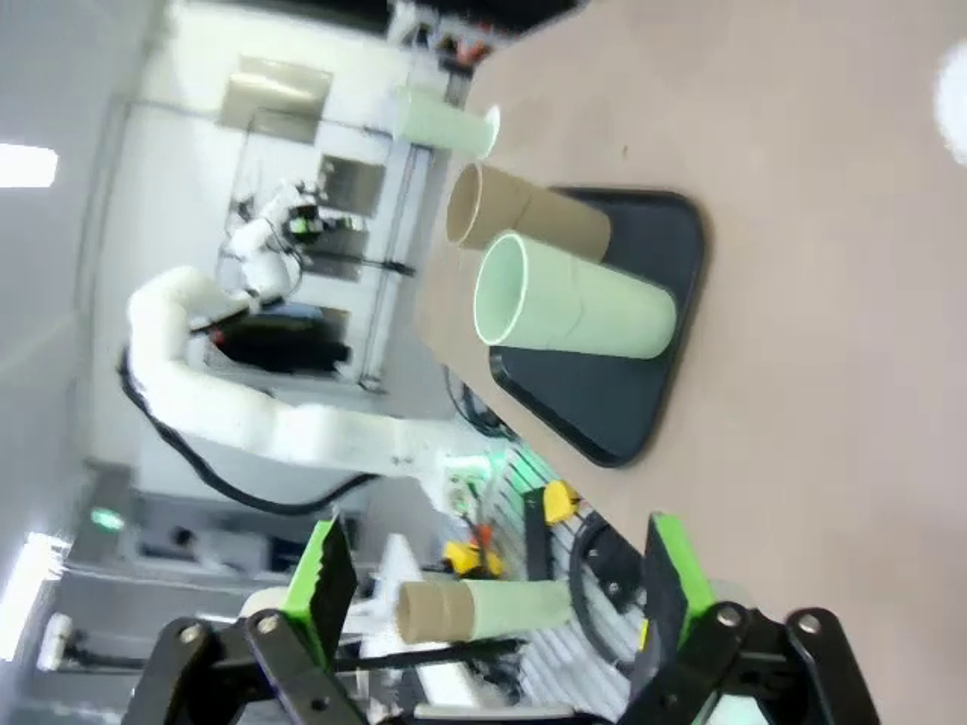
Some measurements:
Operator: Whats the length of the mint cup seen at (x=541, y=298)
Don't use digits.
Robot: seventeen centimetres
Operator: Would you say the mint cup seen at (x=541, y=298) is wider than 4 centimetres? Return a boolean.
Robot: true
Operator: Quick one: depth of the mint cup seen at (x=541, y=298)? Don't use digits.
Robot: thirty-eight centimetres
